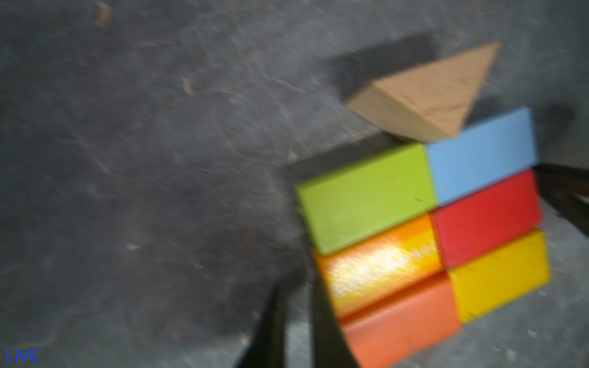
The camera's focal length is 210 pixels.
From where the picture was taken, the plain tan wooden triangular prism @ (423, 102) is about 0.079m away.
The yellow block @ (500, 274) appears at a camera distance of 0.108m.
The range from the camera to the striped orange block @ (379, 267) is 0.096m.
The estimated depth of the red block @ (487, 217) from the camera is 0.103m.
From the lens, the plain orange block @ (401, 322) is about 0.099m away.
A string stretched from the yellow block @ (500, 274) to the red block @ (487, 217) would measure 0.031m.
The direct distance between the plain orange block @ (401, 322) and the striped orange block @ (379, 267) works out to 0.029m.
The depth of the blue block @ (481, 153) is 0.100m.
